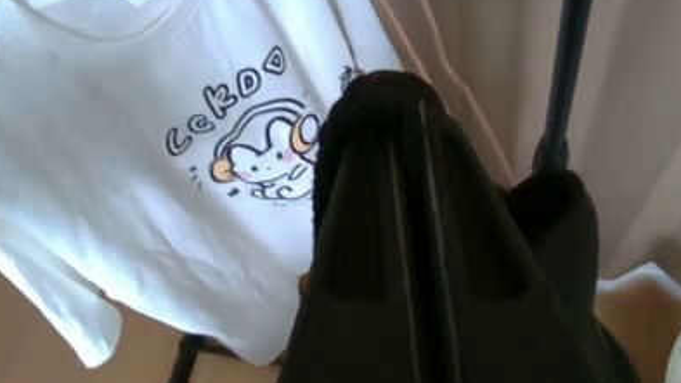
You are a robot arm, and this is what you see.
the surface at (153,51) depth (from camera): 53.4 centimeters.
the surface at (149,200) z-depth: 60.8 centimeters.
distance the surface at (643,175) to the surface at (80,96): 90.0 centimeters.
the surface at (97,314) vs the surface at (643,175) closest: The surface at (97,314).
